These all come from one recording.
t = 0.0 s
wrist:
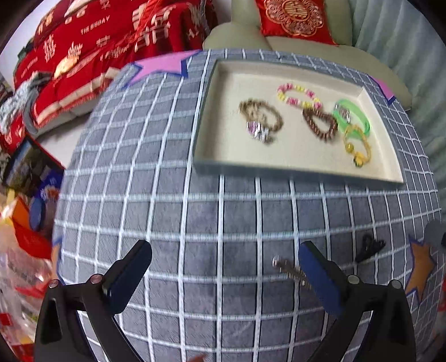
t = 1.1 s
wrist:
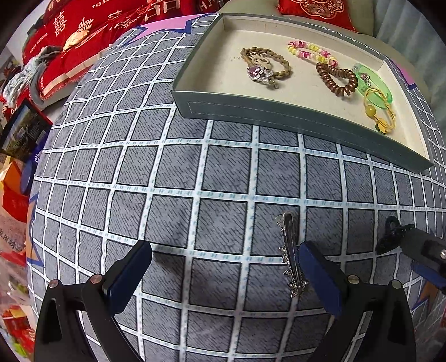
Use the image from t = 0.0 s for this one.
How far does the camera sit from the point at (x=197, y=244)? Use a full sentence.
The camera sees the point at (x=197, y=244) at a depth of 0.169 m.

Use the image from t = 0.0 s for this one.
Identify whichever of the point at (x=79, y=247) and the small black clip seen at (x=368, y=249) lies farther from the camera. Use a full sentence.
Out of the point at (x=79, y=247) and the small black clip seen at (x=368, y=249), the one further from the camera is the point at (x=79, y=247).

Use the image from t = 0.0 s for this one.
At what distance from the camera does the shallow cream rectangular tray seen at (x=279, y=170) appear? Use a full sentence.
The shallow cream rectangular tray seen at (x=279, y=170) sits 0.165 m from the camera.

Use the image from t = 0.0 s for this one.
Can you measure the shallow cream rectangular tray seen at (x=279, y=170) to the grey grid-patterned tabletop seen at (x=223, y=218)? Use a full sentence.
From the shallow cream rectangular tray seen at (x=279, y=170) to the grey grid-patterned tabletop seen at (x=223, y=218) it is 0.076 m.

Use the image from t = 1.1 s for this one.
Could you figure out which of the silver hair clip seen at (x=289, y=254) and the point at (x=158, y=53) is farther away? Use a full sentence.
Between the silver hair clip seen at (x=289, y=254) and the point at (x=158, y=53), the more distant from the lens is the point at (x=158, y=53).

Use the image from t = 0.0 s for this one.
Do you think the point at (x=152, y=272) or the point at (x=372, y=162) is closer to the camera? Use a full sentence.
Of the point at (x=152, y=272) and the point at (x=372, y=162), the shallower in depth is the point at (x=152, y=272).

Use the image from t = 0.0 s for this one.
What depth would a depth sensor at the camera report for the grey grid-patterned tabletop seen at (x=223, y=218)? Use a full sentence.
The grey grid-patterned tabletop seen at (x=223, y=218) sits 0.179 m from the camera.

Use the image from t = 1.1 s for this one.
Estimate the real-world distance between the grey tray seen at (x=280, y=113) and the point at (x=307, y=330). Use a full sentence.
The distance from the grey tray seen at (x=280, y=113) to the point at (x=307, y=330) is 0.171 m.

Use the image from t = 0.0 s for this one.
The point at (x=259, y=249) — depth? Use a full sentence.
Along the camera's viewing axis, the point at (x=259, y=249) is 0.164 m out.

